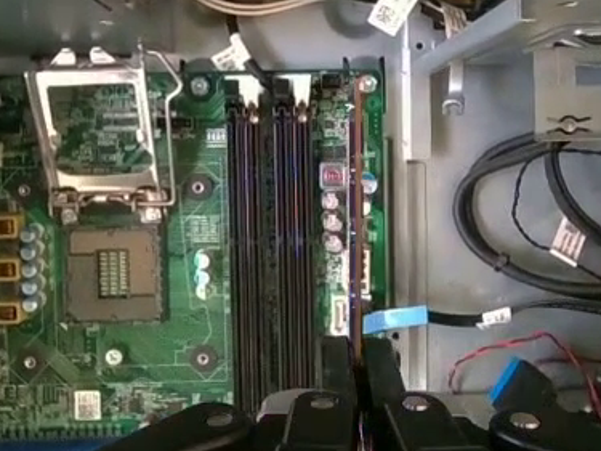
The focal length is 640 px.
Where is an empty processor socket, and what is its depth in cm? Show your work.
Location: (111, 275)
Edges: (68, 275), (162, 275)
Size in pixels = 162 − 68 = 94 px
True size ≈ 4.1 cm
Distance from the camera = focal length × true size ÷ size in pixels = 640 × 4.1 ÷ 94 = 27.9 cm
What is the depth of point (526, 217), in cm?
29.1
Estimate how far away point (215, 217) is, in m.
0.275
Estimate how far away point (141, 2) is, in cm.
22.7
